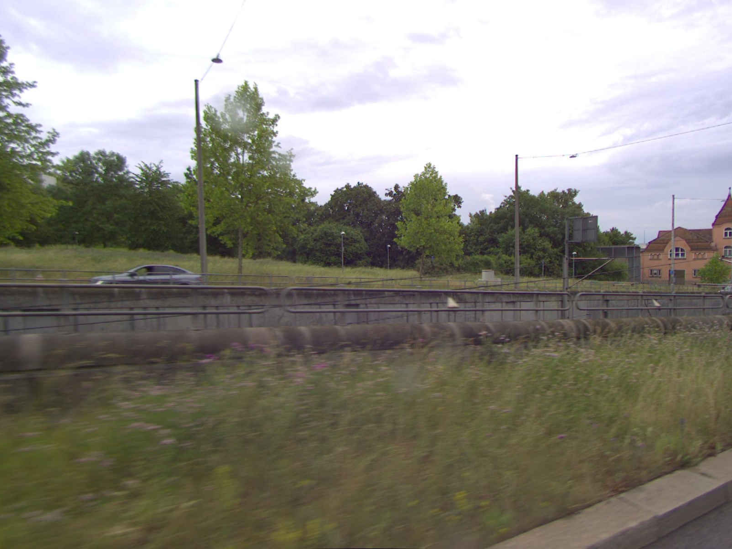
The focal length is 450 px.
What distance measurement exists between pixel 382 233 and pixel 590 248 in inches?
1516

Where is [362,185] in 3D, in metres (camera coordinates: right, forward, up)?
(-0.52, 64.20, 12.23)

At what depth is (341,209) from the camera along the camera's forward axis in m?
64.1

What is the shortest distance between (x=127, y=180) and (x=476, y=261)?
4366 cm

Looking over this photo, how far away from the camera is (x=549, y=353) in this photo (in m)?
5.23

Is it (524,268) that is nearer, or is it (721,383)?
(721,383)

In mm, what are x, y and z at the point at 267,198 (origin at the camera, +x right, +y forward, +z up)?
(-6928, 31887, 5162)

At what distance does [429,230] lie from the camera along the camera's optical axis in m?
37.1

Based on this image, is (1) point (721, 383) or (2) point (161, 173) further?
(2) point (161, 173)

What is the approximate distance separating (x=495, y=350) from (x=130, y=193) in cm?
5751

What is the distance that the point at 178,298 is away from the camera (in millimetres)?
14115

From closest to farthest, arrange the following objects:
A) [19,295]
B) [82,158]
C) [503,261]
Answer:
[19,295], [82,158], [503,261]

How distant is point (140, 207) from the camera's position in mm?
53965

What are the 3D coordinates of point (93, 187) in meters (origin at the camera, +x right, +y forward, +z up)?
(-30.72, 50.99, 9.43)

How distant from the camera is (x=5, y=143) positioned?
72.0 feet

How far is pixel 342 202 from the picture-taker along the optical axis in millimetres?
65217

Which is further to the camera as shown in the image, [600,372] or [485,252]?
[485,252]

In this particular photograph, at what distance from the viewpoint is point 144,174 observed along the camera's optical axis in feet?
177

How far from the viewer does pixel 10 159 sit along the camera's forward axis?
79.0 feet

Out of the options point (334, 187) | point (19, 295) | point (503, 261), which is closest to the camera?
point (19, 295)

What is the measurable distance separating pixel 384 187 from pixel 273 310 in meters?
46.6

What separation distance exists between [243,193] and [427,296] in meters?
16.6

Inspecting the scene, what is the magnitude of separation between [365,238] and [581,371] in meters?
56.9
